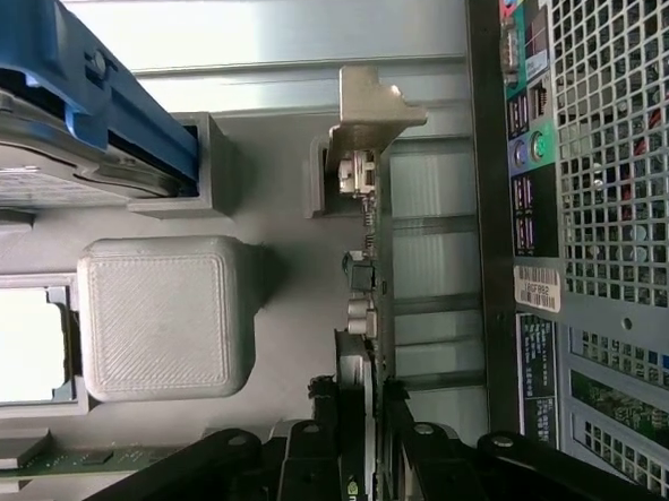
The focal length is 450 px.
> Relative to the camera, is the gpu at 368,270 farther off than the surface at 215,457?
Yes.
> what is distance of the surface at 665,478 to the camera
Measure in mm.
About 150 millimeters.
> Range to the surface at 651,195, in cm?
About 12.7 centimeters.
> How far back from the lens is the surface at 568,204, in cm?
About 16.7 centimeters.
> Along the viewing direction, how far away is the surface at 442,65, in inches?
About 8.8 inches.
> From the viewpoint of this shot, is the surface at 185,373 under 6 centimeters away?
No.
